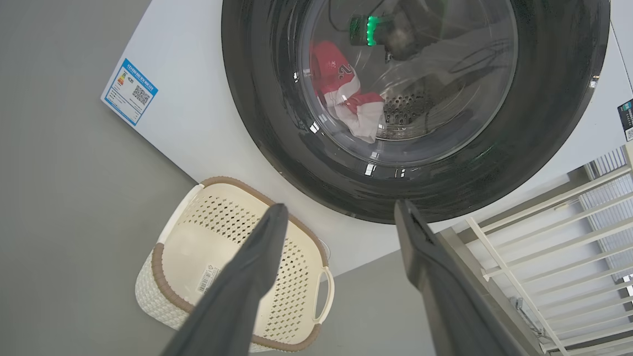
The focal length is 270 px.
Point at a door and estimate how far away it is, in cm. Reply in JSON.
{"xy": [261, 108], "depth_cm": 36.9}
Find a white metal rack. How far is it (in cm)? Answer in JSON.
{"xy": [576, 245], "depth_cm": 129.6}
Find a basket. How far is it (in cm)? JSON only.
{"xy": [217, 229], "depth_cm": 50.3}
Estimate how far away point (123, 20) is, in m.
0.596
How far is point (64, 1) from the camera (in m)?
0.508
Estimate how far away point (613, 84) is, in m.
0.319
